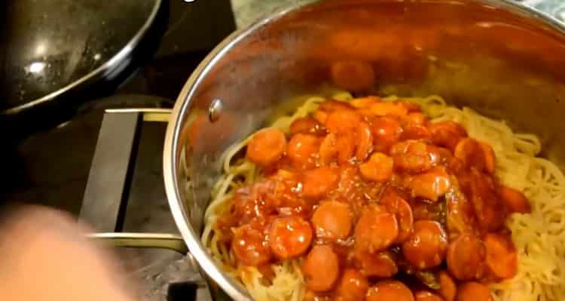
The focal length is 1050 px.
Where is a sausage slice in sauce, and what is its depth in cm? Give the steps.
Pixel: (426, 244)
Edge pixels: (417, 267), (435, 221)
Apparent span = sqrt((435 - 417)**2 + (267 - 221)**2) = 49 px
True span ~ 2.8 cm
Depth = focal length * true span / apparent span = 1050 * 2.8 / 49 = 60.0 cm
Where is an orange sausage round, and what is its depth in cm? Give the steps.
Pixel: (399, 213)
Edge pixels: (389, 188), (409, 236)
Apparent span = sqrt((409 - 389)**2 + (236 - 188)**2) = 52 px
True span ~ 2.9 cm
Depth = focal length * true span / apparent span = 1050 * 2.9 / 52 = 58.6 cm
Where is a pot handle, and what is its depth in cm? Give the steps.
Pixel: (143, 241)
Edge pixels: (87, 235), (185, 244)
Apparent span = sqrt((185 - 87)**2 + (244 - 235)**2) = 98 px
True span ~ 5.1 cm
Depth = focal length * true span / apparent span = 1050 * 5.1 / 98 = 54.6 cm
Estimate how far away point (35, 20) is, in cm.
72.3
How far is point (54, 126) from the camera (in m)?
0.69
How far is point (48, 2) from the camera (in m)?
0.73
